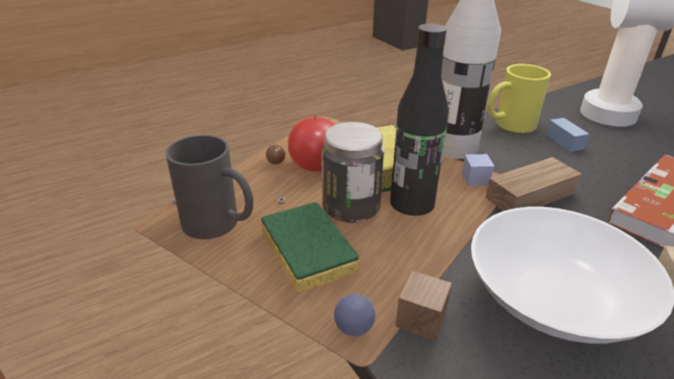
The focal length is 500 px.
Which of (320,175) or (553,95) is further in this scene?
(553,95)

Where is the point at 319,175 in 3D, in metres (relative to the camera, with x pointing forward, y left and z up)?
(0.715, 0.025, 0.020)

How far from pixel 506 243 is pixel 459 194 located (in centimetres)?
12.8

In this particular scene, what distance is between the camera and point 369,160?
574 millimetres

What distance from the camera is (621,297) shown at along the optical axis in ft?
1.671

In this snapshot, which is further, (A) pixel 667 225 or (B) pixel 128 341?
(B) pixel 128 341

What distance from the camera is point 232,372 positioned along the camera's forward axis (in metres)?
1.407

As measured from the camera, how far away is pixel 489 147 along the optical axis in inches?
31.09

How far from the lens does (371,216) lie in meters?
0.622

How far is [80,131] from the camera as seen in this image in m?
2.601

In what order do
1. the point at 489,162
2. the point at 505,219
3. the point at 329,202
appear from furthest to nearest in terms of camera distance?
the point at 489,162 > the point at 329,202 > the point at 505,219

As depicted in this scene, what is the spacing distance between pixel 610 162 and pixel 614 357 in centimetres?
38.6

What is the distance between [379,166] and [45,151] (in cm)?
235.9

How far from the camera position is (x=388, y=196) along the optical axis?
0.673 metres

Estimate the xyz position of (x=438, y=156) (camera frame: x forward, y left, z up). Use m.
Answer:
(0.597, -0.123, 0.040)

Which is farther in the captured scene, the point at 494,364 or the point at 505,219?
the point at 505,219

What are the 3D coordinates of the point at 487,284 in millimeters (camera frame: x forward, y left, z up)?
(473, -143, -91)

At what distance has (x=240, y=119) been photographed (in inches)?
107.69

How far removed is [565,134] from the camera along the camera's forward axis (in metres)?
0.785

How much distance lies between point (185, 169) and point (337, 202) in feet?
0.597

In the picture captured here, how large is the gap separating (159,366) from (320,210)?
1068 mm

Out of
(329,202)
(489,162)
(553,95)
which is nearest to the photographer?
(329,202)

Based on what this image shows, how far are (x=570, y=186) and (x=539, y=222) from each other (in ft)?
0.425
